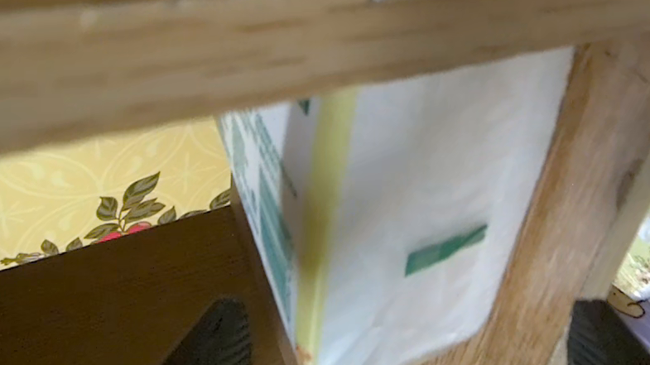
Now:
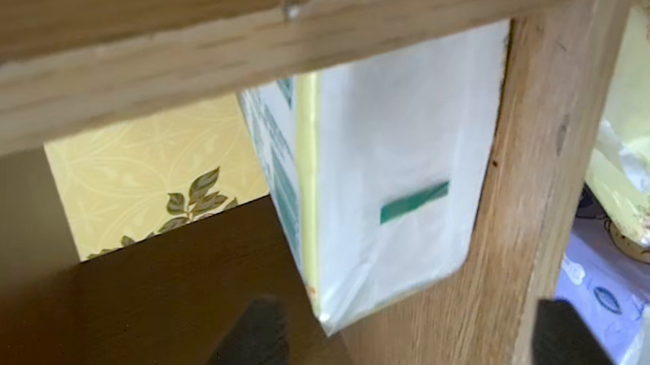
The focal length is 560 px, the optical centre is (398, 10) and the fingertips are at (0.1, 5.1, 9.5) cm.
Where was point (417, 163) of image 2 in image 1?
[457, 199]
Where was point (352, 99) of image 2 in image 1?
[394, 119]
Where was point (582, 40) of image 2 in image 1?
out of view
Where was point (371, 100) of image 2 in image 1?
[416, 121]
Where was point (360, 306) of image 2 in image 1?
out of view
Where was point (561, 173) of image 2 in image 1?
[618, 227]
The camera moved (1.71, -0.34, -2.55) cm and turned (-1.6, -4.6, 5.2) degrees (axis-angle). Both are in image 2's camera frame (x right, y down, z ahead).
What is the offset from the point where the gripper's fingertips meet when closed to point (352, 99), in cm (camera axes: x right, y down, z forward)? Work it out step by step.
Same point in image 1: (394, 119)
Lens distortion: small
Corrected for the turn = (394, 119) rotated by (1.6, 4.6, -5.2) degrees = (448, 101)
Shift in x = 448 − 352 = 96 px
Pixels from centre = 448 − 398 = 50 px
Depth = (focal length × move right − pixels from centre × move ahead) / shift = (560 × 1.71 − 50 × (-2.55)) / 96 = (957.6 − (-127.5)) / 96 = 1085.1 / 96 = 11.3 cm
Right of the camera = (x − centre x) × depth / focal length = (352 − 398) × 11.3 / 560 = -0.9 cm
Down from the camera = (y − centre y) × depth / focal length = (99 − 10) × 11.3 / 560 = 1.8 cm
From the fingertips = (right, down, depth) − fingertips = (-0.9, 1.8, 11.3) − (0.1, 5.1, 9.5) = (-1.0, -3.3, 1.8) cm
Between the fingers? no
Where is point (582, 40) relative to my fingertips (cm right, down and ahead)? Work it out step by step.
Same point in image 1: out of view, so can't triangulate
Depth by eye ≈ 12.0 cm
Right of the camera = (x − centre x) × depth / focal length = (582 − 398) × 12.0 / 560 = 3.9 cm
Down from the camera = (y − centre y) × depth / focal length = (40 − 10) × 12.0 / 560 = 0.6 cm
From the fingertips = (right, down, depth) − fingertips = (3.9, 0.6, 12.0) − (0.1, 5.1, 9.5) = (3.8, -4.5, 2.5) cm
Between the fingers? no
